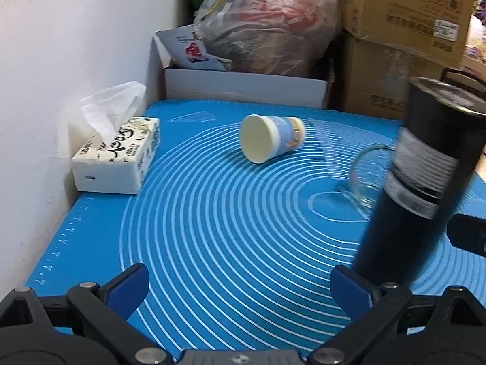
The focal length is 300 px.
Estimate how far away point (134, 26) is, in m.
0.477
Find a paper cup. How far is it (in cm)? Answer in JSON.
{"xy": [272, 137], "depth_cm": 39.9}
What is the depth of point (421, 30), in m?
0.480
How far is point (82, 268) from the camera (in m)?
0.266
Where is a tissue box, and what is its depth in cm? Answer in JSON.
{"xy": [118, 157], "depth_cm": 33.6}
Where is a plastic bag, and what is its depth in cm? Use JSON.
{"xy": [268, 28], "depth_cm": 61.1}
